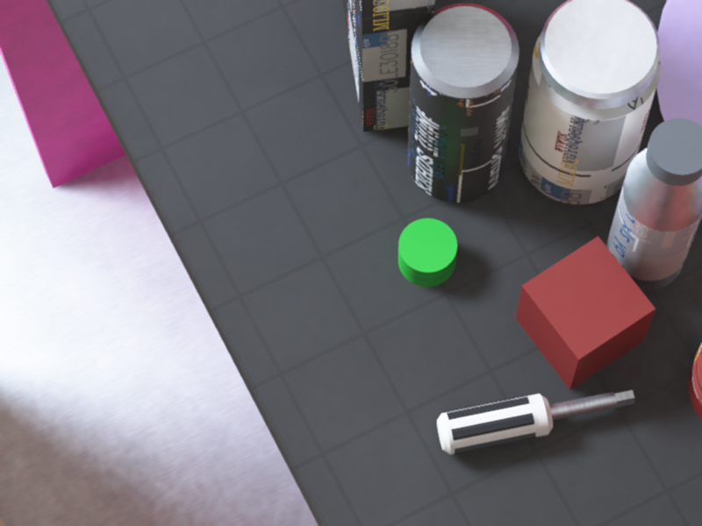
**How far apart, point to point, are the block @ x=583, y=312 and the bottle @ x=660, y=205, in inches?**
Roughly 2.9 inches.

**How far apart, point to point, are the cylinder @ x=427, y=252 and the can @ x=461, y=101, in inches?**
Roughly 4.4 inches.

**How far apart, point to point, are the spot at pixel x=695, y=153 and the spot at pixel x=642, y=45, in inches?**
Roughly 2.6 inches.

